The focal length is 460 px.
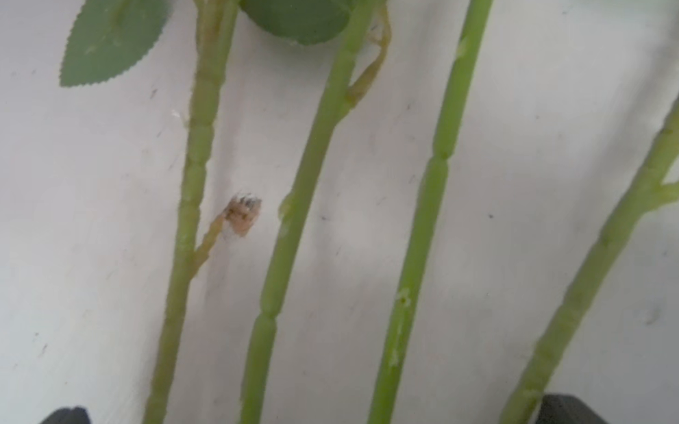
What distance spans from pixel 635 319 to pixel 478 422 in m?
0.040

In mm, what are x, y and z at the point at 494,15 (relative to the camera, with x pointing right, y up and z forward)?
(40, 49, 126)

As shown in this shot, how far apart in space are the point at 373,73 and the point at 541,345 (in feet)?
0.225

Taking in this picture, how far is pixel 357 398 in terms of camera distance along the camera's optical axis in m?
0.113

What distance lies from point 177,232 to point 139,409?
0.135 feet

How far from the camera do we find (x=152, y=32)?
12.7 cm

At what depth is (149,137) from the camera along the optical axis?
12.3 cm

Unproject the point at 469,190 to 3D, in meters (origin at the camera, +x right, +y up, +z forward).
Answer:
(0.031, 0.006, 0.121)

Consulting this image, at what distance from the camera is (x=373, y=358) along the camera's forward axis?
11.4 cm

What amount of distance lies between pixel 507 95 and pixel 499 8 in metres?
0.023

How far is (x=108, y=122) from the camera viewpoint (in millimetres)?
124

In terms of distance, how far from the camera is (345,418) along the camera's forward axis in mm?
112

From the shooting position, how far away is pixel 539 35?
126 mm

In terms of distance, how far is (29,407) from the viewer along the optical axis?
0.372ft

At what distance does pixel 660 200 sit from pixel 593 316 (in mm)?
28

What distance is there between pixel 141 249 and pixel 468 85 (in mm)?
93

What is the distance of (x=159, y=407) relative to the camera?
111 mm

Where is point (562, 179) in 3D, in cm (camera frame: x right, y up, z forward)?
(5.1, 0.8, 12.1)
